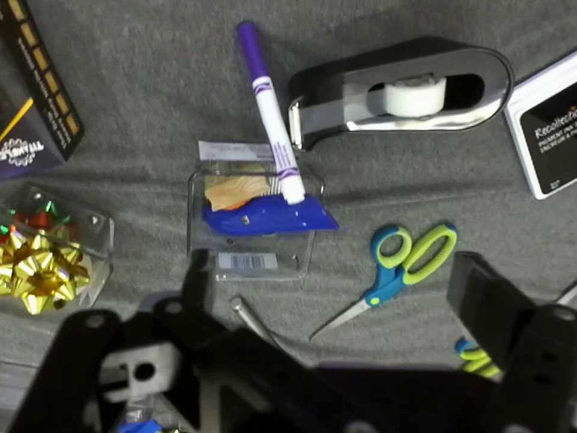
Query: Which one is farther, camera-wise: the surface at <407, 302> or the surface at <294, 110>?
Result: The surface at <407, 302>.
Query: I want to know how far the surface at <568, 245> is from the surface at <407, 302>. Roughly is fine.
Result: ~0.19 m.
Query: How far from the surface at <15, 47> is the surface at <158, 26>? Roughly is fine.
Result: ~0.10 m.
Query: If I'm looking through this camera, how far away is the surface at <558, 243>? Roughly is fine.
Result: ~0.52 m.
Query: Give me the depth of the surface at <6, 150>. Roughly is fine.
Result: ~0.31 m.
Query: Is the surface at <15, 47> nearer to the point the photo was taken from than the surface at <158, 26>? Return a boolean.
Result: True
